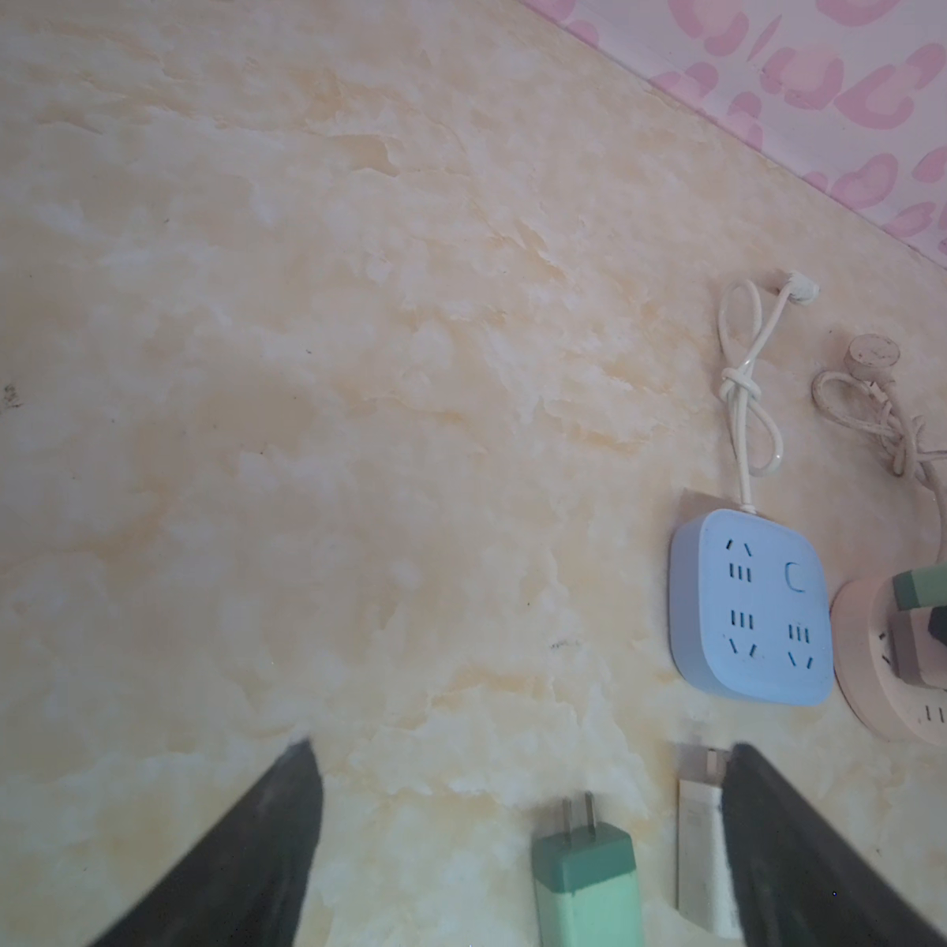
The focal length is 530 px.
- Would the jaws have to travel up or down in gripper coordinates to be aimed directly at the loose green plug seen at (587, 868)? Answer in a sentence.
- It's down in the gripper's frame.
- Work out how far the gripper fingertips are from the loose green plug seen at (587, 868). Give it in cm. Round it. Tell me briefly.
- Roughly 17 cm.
